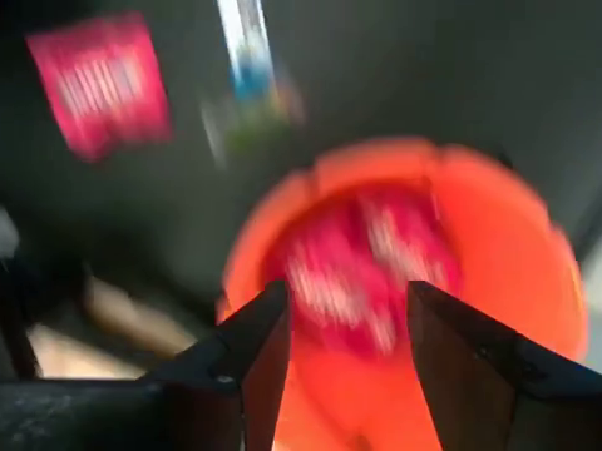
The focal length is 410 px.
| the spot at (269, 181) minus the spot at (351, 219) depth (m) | 0.107 |
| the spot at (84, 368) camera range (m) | 0.311 |
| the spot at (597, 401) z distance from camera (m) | 0.043 |
